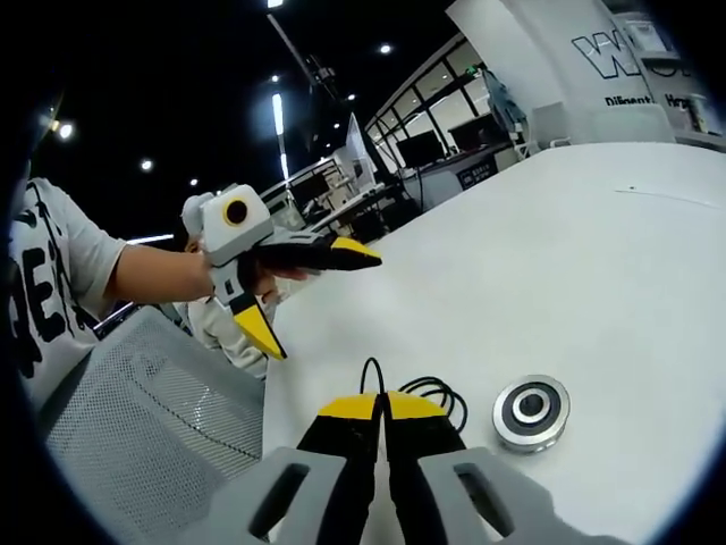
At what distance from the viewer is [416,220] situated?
0.60 meters

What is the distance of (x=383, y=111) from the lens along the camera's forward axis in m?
4.08

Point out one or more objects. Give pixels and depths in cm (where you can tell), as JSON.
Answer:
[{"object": "black rubber rings", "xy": [437, 391]}, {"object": "metal wheel", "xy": [531, 410], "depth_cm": 8.5}]

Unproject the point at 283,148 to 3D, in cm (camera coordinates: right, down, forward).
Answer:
(-159.7, -233.4, 360.1)

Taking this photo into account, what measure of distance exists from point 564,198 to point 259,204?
0.45 m

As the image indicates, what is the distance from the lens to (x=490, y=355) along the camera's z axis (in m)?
0.15

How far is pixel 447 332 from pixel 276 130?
384.1 centimetres

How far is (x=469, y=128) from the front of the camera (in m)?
2.46

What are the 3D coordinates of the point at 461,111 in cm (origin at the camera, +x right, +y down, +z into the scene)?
(136.9, -262.2, 291.1)

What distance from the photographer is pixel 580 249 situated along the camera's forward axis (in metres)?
0.18

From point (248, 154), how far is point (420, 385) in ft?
14.71

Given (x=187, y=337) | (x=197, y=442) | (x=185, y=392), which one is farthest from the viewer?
(x=187, y=337)

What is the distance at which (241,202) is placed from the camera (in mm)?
201

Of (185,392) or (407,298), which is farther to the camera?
(407,298)

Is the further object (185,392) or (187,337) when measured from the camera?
(187,337)

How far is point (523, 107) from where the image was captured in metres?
1.57

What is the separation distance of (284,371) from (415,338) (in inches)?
6.71

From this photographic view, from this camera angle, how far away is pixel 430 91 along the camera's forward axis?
3058mm
